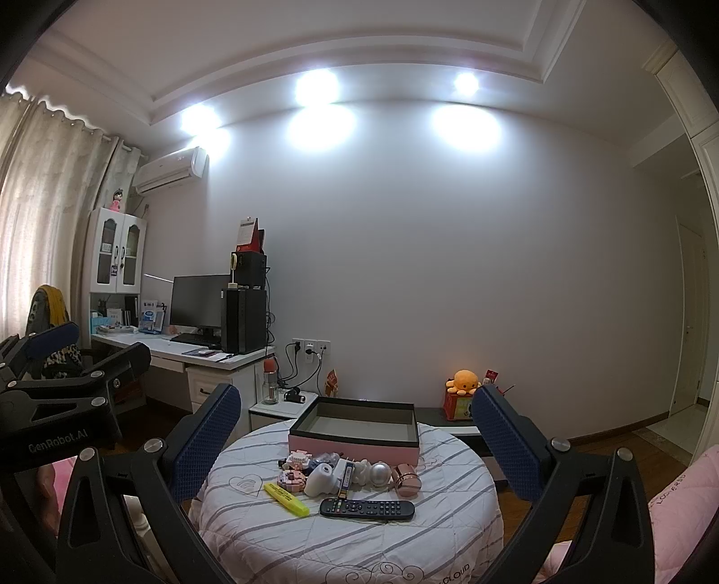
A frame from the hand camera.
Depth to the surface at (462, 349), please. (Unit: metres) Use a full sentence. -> The camera sees the surface at (462, 349) at a depth of 1.6 metres.
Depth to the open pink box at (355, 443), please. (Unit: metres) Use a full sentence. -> The camera sees the open pink box at (355, 443) at a depth of 0.5 metres.
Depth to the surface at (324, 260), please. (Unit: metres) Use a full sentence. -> The camera sees the surface at (324, 260) at a depth of 1.7 metres.
